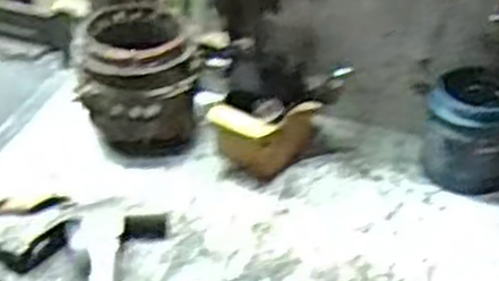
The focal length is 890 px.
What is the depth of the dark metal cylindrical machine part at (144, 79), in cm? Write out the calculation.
Edges: (135, 2), (135, 156)
Actual span ≈ 16.7 cm
Apparent span = 156 − 2 = 154 px
Depth = focal length × actual span / apparent span = 890 × 16.7 / 154 = 96.5 cm
